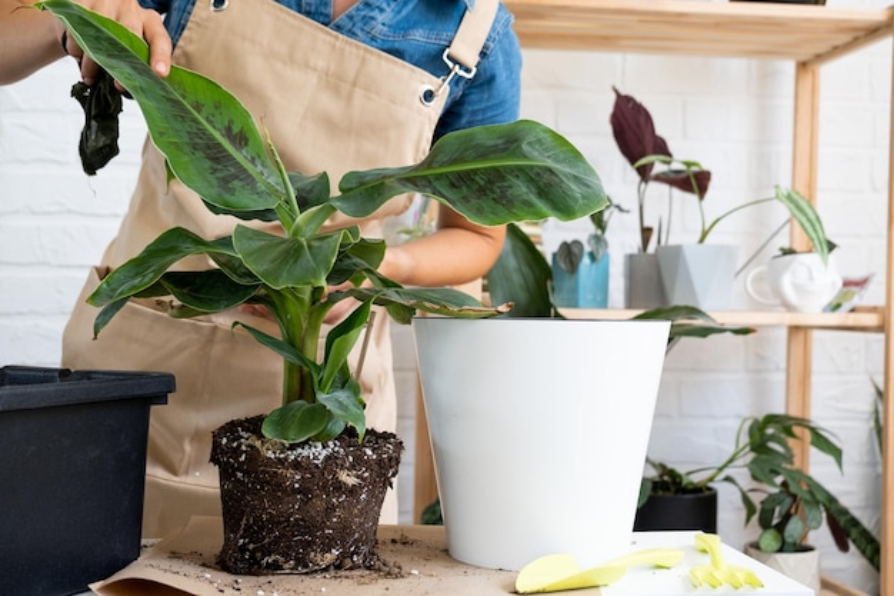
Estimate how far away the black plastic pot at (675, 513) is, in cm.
178.1
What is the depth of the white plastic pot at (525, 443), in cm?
67.4
